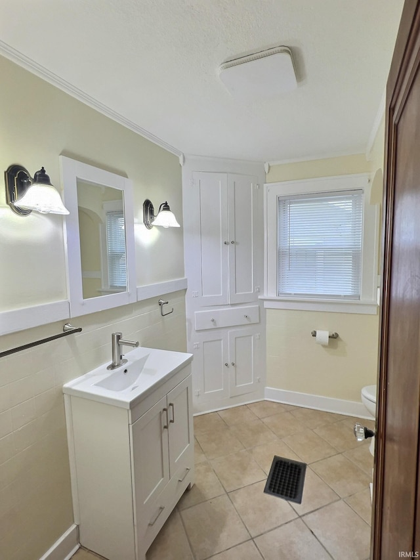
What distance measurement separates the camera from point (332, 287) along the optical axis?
8.81ft

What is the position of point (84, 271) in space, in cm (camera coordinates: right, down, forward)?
(-69, -5, 158)

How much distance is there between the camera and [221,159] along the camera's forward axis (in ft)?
8.54

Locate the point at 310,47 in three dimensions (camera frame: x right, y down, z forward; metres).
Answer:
(0.43, -1.00, 1.23)

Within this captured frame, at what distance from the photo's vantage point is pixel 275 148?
240cm

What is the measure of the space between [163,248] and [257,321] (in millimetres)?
1207

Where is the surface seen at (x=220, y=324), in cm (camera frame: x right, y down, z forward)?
(10, 42, 271)

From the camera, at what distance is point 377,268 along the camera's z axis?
2.46 metres

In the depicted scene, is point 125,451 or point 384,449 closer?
point 384,449

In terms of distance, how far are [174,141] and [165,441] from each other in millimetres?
2075

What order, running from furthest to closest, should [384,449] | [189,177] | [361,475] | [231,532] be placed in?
[189,177] > [361,475] > [231,532] > [384,449]

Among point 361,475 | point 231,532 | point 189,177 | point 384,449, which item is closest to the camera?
point 384,449

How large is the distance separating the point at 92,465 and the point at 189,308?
1427 millimetres

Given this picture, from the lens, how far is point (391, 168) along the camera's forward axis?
31.3 inches

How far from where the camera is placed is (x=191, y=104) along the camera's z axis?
167 centimetres

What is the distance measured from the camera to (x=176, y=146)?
2.33 m

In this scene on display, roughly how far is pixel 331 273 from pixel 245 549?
211 centimetres

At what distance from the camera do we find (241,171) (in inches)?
105

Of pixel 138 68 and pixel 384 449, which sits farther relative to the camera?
pixel 138 68

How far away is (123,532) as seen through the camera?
4.50ft

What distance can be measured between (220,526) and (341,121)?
262 centimetres

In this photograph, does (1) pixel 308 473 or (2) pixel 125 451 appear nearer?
(2) pixel 125 451

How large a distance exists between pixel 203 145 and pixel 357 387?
8.26ft
